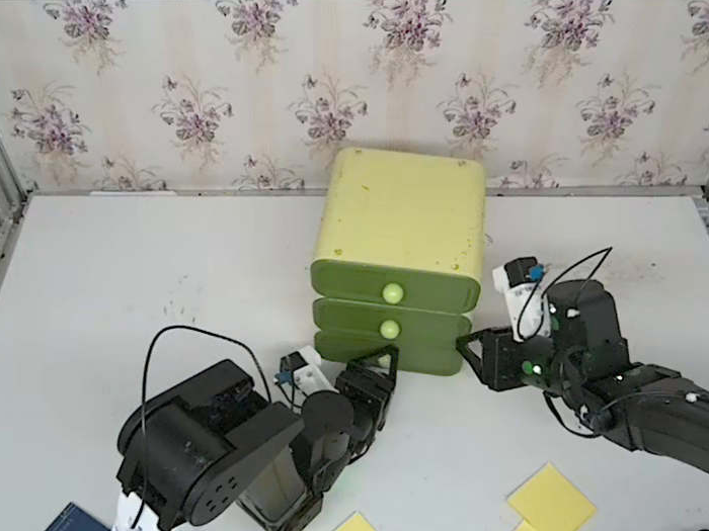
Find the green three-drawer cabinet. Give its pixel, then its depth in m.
(395, 271), 0.849 m
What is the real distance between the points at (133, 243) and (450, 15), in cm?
61.4
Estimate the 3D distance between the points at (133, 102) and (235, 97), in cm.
15.9
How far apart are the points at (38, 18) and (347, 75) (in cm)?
43.9
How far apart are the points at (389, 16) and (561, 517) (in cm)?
70.1
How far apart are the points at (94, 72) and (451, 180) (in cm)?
55.9
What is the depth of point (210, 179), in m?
1.242
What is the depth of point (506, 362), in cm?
82.7
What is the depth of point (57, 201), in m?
1.248
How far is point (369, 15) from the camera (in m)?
1.040
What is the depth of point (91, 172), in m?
1.234
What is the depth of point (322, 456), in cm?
80.5
